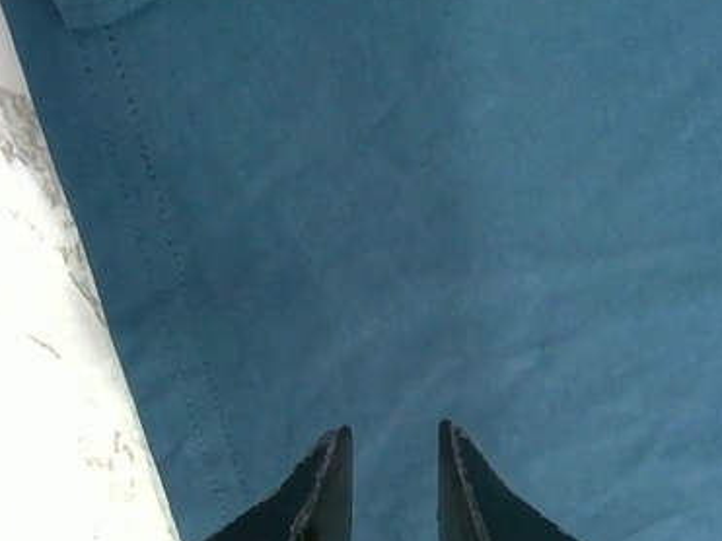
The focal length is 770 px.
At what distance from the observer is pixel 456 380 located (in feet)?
0.65

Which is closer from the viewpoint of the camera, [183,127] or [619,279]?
[183,127]

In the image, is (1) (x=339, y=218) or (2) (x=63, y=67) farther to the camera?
(1) (x=339, y=218)

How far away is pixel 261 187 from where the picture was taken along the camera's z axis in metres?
0.17

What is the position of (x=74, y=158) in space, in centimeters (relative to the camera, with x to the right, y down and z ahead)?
(-5.8, -2.3, 16.2)

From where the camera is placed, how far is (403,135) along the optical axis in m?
0.18

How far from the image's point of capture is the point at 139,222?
16.8 cm

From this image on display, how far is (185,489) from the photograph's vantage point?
0.19 metres

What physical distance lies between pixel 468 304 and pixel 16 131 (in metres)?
0.11

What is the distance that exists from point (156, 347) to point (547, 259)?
0.322 feet

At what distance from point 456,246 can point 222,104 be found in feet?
0.21

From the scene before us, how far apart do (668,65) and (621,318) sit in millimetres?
65

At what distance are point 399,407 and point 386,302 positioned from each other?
29 millimetres

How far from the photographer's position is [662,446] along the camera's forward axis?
218 millimetres

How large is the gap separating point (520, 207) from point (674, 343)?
6.4 cm

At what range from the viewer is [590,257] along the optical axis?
197 mm

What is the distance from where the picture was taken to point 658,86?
0.19 metres

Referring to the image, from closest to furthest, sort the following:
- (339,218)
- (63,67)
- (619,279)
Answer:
(63,67) < (339,218) < (619,279)

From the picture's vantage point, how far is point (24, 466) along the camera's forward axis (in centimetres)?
17.9

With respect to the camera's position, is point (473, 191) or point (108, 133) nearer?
point (108, 133)

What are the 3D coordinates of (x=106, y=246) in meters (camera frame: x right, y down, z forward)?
(-0.055, -0.005, 0.168)

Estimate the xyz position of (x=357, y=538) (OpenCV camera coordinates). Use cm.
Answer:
(-0.1, 7.4, 20.5)

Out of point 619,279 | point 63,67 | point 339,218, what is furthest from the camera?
point 619,279
